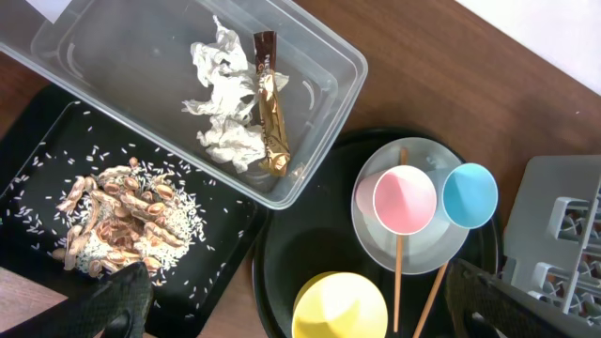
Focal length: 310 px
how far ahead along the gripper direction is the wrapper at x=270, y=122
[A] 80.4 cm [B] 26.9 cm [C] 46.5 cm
[B]
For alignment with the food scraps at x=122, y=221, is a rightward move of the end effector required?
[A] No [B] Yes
[A]
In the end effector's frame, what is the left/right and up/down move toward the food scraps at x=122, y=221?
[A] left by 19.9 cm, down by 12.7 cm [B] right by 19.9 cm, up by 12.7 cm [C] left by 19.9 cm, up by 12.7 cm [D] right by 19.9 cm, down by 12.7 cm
[A]
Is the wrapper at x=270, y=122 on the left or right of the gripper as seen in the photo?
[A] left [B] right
[A]
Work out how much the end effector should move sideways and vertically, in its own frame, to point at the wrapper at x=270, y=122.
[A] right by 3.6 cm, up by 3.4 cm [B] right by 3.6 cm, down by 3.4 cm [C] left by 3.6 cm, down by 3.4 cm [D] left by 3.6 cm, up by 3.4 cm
[C]
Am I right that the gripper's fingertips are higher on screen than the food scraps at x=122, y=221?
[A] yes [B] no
[B]
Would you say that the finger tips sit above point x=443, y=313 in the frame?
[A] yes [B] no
[A]
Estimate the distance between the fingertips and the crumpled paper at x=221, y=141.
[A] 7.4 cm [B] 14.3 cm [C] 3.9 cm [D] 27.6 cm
[D]
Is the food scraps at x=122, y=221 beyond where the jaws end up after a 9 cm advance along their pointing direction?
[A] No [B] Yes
[B]
